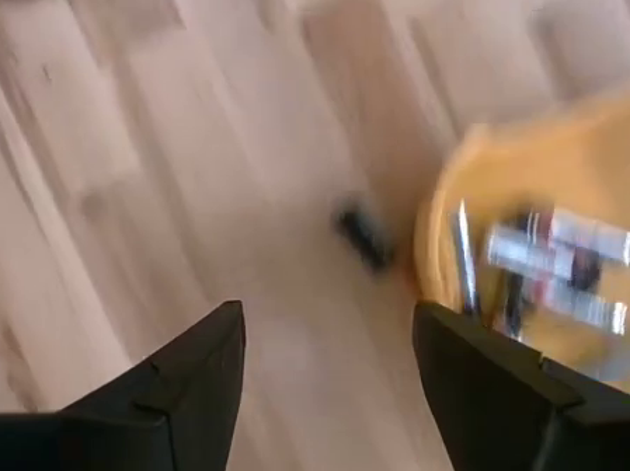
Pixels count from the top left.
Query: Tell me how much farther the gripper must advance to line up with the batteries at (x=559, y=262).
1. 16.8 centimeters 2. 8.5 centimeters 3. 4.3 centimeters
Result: 2. 8.5 centimeters
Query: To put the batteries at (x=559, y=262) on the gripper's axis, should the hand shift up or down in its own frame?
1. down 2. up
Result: 1. down
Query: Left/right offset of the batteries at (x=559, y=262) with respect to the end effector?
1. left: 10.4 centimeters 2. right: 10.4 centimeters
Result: 2. right: 10.4 centimeters
